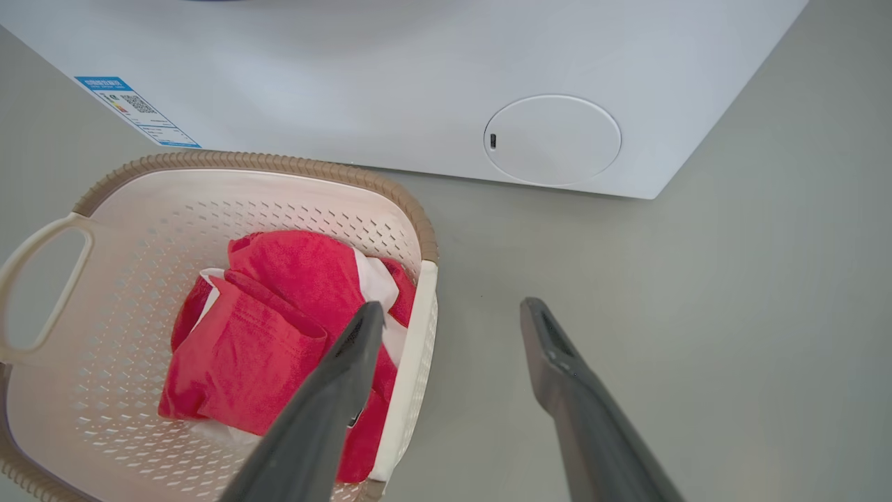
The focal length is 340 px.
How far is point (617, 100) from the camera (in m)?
0.227
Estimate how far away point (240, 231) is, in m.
0.328
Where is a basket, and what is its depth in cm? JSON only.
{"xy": [91, 448], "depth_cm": 23.7}
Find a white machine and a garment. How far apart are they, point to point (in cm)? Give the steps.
White machine: at (568, 95), depth ~ 23.1 cm
Garment: at (267, 311), depth ~ 26.7 cm
Gap across the image ~ 27.1 cm
Depth gap = 26.7 - 23.1 = 3.6 cm
Total distance = sqrt(gap across the image**2 + depth gap**2) = sqrt(27.1**2 + 3.6**2) = 27.3 cm
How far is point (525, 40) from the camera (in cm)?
19.8
